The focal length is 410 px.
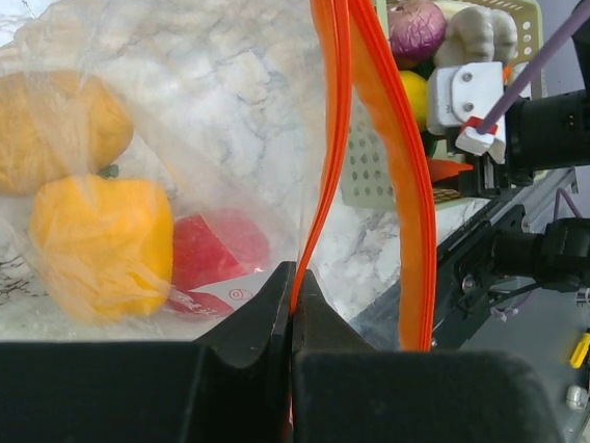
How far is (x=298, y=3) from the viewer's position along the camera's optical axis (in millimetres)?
370

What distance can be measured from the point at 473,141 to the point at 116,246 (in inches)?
8.99

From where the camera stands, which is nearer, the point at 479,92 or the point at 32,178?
the point at 32,178

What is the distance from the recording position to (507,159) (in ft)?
1.004

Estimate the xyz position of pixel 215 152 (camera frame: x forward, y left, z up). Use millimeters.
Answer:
(327, 63, 55)

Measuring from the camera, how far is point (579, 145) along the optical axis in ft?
0.919

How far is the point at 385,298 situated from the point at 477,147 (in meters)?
0.228

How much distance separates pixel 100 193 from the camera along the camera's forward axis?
0.759 feet

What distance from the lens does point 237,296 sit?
28.9 cm

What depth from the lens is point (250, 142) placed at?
34.6 cm

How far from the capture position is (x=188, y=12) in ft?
1.018

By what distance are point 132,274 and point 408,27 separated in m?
0.309

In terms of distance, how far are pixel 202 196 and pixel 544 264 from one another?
428 millimetres

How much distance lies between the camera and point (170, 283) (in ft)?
0.834

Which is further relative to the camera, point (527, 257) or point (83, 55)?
point (527, 257)

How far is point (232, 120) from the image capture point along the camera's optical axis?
0.334 meters

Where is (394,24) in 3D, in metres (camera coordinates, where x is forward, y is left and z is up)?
(0.366, -0.090, 0.179)

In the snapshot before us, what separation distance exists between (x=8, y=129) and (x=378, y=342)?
1.244ft

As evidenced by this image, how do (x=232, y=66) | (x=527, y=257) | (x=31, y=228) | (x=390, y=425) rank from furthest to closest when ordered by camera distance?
(x=527, y=257), (x=232, y=66), (x=31, y=228), (x=390, y=425)

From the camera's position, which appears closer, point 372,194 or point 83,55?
point 83,55

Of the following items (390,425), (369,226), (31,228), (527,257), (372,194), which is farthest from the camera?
(527,257)

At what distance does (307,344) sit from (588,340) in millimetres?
967

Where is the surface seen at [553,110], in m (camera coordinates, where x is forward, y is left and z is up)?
(0.290, -0.190, 0.081)
